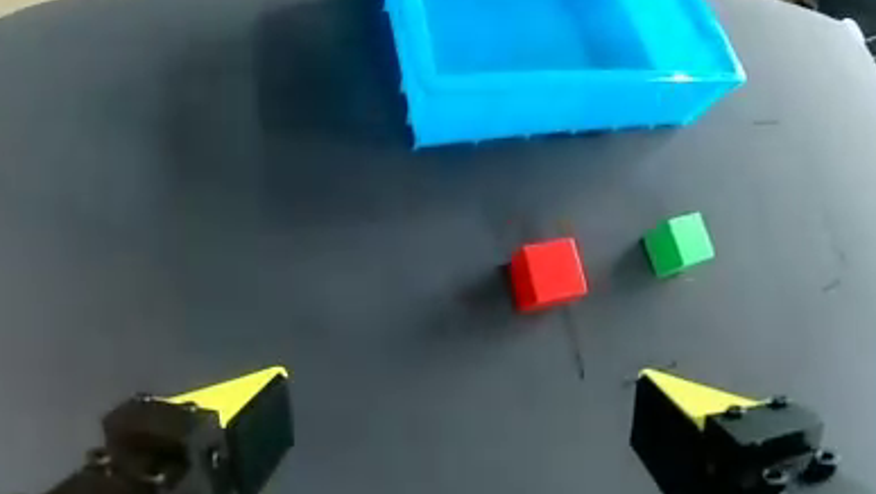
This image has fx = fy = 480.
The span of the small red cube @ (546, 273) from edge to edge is 4cm.
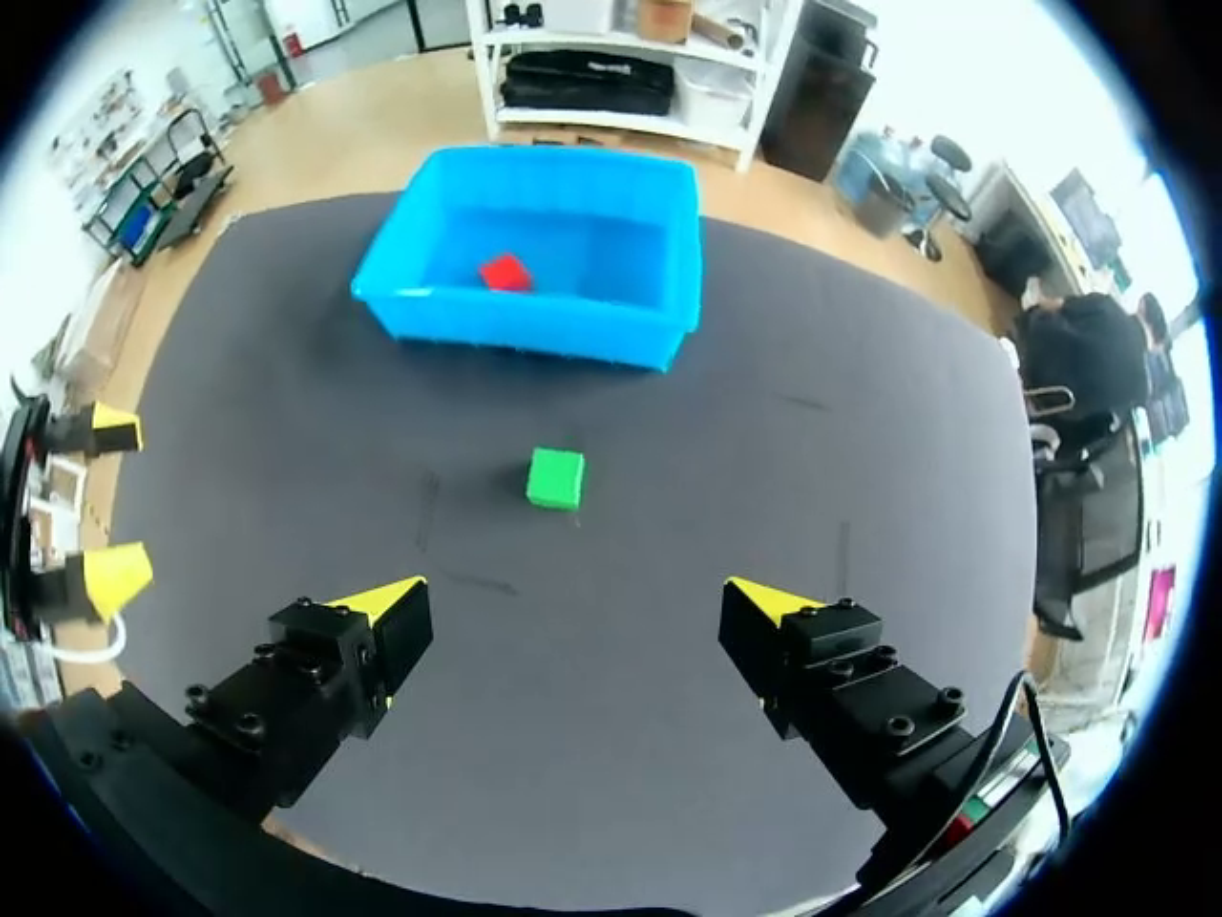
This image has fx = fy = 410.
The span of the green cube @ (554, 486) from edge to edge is 3cm.
